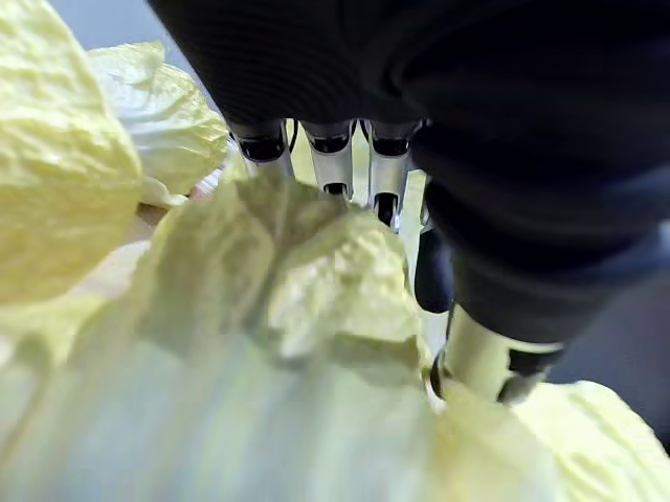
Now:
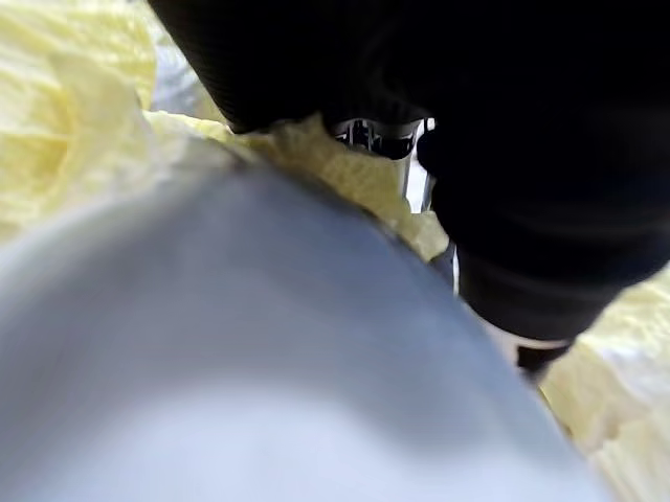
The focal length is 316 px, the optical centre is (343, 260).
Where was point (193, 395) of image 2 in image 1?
out of view
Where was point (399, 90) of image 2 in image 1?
on the gripper
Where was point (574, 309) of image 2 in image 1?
on the gripper
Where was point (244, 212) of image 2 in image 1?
out of view
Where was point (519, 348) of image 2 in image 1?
on the gripper
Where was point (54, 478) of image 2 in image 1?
out of view
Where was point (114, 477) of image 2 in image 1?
out of view
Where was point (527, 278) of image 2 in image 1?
on the gripper
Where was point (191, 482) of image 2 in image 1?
out of view
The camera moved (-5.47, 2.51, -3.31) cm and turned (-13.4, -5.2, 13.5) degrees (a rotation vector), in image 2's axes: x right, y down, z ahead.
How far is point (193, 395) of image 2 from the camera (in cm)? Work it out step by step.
Match in image 1: out of view, so can't triangulate
Estimated depth ≈ 7.5 cm
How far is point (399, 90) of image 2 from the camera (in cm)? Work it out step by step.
Match in image 1: it moves with the camera, so can't triangulate
Estimated depth ≈ 6.0 cm
